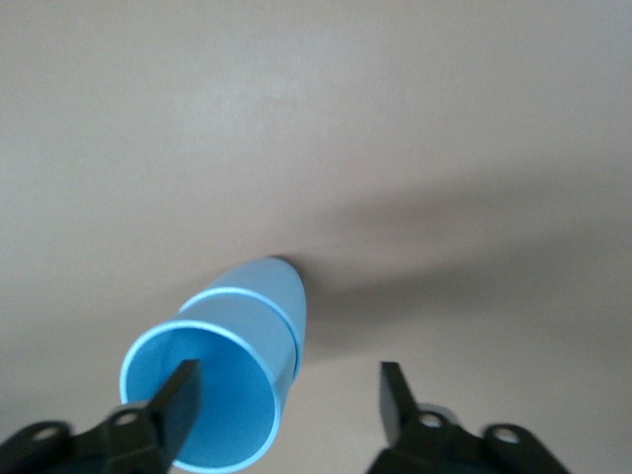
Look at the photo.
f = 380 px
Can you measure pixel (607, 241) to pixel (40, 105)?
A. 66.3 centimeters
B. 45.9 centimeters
B
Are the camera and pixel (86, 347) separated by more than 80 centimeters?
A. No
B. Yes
A
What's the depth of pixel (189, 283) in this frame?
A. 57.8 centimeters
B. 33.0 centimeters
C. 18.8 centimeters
B
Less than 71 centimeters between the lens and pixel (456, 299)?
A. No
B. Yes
B
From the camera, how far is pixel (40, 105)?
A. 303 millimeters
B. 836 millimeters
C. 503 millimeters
A
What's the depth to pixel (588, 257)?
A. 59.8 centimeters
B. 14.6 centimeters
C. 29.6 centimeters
C
